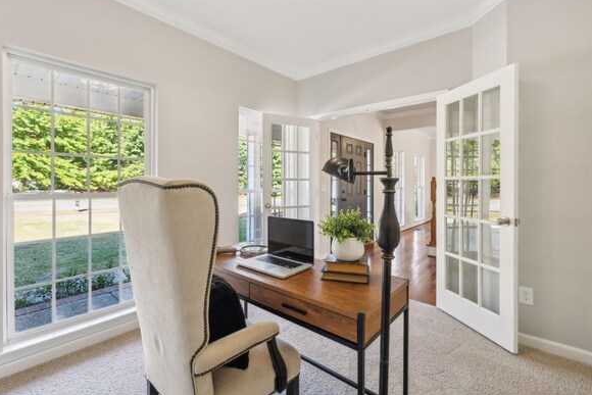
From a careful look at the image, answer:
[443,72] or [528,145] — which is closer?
[528,145]

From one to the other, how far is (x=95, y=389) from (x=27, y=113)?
1.88 meters

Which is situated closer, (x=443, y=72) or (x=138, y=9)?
(x=138, y=9)

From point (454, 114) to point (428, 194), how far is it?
711cm

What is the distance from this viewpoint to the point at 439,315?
107 inches

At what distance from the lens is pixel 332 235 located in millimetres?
1549

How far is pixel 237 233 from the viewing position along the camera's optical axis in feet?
10.6

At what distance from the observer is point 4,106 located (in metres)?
1.82

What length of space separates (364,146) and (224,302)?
5.49 m

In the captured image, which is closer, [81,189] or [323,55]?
[81,189]

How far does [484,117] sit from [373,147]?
13.4ft

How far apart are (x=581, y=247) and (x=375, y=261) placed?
8.54 feet

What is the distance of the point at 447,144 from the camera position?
8.98 feet

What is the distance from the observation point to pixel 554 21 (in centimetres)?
211

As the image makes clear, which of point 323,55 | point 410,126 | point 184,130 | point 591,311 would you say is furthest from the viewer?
point 410,126

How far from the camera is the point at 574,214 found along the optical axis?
208 centimetres

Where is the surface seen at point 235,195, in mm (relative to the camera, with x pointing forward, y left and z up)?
(3212, 682, 26)

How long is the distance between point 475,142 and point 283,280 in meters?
2.07

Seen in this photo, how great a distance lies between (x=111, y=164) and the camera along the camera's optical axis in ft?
7.91

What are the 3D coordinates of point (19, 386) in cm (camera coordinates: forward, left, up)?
(175, 169, -115)

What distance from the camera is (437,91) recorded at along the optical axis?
2.83 metres

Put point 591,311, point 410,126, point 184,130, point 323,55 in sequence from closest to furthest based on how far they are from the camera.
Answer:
point 591,311 < point 184,130 < point 323,55 < point 410,126

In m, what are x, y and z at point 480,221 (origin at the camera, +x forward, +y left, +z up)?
(2.42, -1.51, -0.20)
